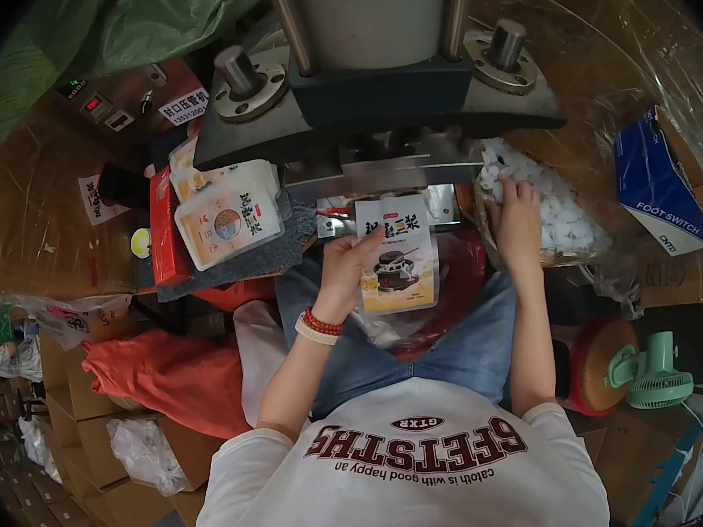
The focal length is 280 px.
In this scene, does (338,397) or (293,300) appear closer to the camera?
(338,397)

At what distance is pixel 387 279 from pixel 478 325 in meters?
0.299

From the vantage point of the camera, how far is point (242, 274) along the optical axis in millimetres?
428

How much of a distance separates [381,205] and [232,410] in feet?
2.618

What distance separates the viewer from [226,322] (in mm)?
1152

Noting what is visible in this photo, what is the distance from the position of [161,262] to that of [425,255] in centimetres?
43.1

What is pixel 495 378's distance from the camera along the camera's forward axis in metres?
0.462

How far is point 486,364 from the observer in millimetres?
462

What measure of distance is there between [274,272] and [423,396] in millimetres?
293

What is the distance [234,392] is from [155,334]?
1.308 ft

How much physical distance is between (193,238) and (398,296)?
1.180ft

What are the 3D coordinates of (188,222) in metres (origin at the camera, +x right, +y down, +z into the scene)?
(-0.291, -0.075, 0.428)

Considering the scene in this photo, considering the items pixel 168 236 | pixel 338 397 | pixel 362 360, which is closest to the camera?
pixel 168 236

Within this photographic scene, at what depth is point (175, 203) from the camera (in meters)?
0.426

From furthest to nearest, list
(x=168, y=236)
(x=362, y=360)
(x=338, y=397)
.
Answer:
(x=362, y=360) → (x=338, y=397) → (x=168, y=236)

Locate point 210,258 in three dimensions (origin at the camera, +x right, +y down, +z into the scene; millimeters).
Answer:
(-246, -11, 438)

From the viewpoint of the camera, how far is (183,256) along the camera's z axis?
0.431 m

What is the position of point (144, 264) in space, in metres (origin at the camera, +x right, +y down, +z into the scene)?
(-0.445, -0.003, 0.471)

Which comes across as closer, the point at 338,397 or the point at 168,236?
the point at 168,236

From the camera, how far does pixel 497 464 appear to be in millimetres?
183

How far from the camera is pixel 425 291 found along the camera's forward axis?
0.358 metres

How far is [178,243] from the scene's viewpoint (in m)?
0.425
